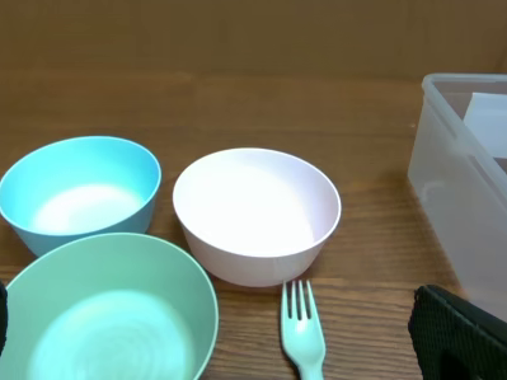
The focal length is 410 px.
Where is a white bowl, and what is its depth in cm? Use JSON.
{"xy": [257, 201], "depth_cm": 34.4}
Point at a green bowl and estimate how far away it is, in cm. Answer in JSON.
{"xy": [113, 310], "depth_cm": 26.3}
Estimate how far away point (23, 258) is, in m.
0.304
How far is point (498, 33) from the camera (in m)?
0.547
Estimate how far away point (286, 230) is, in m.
0.323
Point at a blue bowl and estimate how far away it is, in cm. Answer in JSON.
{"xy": [76, 191], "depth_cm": 36.0}
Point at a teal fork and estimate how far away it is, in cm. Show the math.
Location: (303, 333)
Endpoints: (281, 330), (322, 330)
Apparent size = 322 - 281 = 41 px
True size: about 2.4 cm
Distance = focal length * true size / apparent size = 410 * 2.4 / 41 = 24.0 cm
